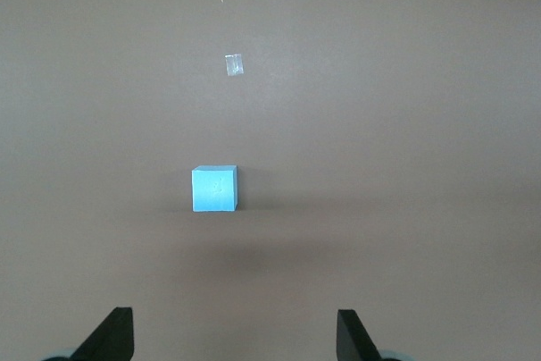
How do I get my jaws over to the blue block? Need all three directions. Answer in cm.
About 5.2 centimeters to the left, 3.8 centimeters up and 33.0 centimeters forward.

